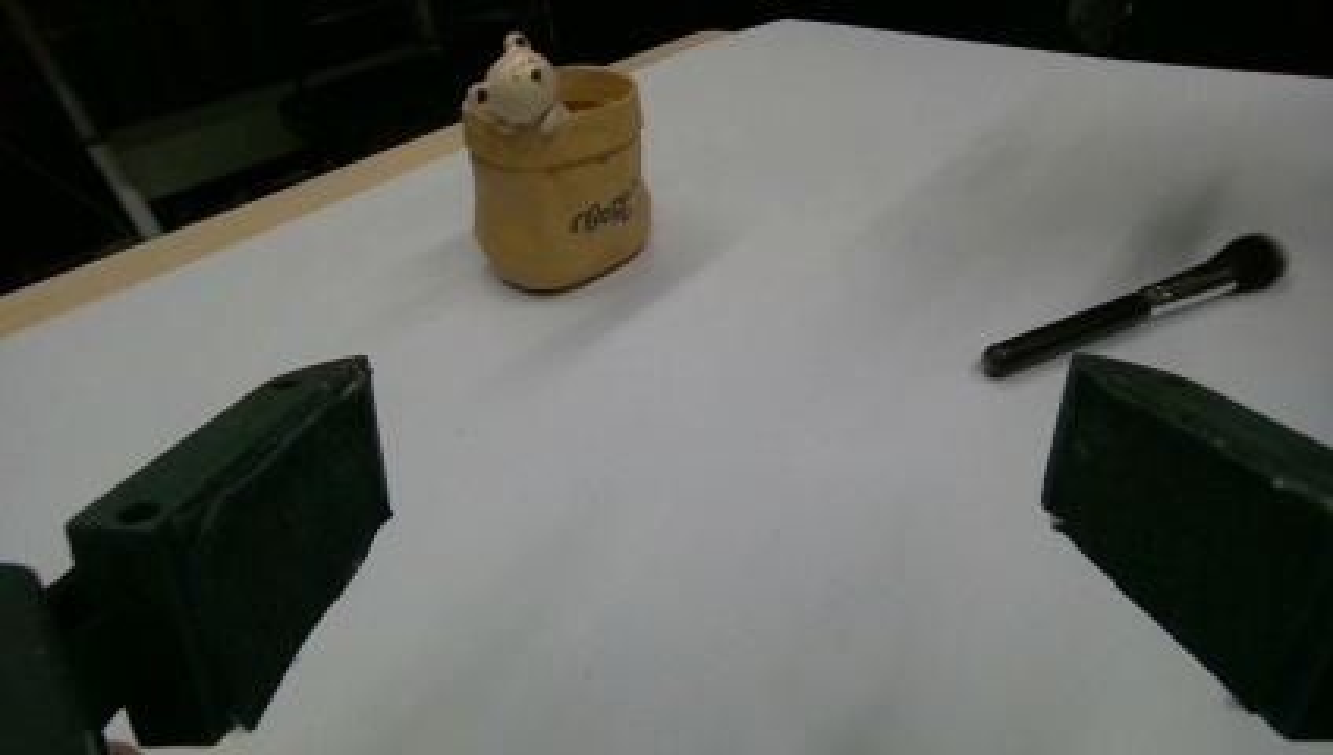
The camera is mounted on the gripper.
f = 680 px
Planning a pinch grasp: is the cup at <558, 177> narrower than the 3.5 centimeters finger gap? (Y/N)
N.
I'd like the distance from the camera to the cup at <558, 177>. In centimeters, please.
Along the camera's viewing axis, the cup at <558, 177> is 27.9 centimeters out.
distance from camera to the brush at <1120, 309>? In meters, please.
The distance from the camera to the brush at <1120, 309> is 0.259 meters.
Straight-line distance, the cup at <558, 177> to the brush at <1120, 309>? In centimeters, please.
The straight-line distance between the cup at <558, 177> and the brush at <1120, 309> is 22.6 centimeters.
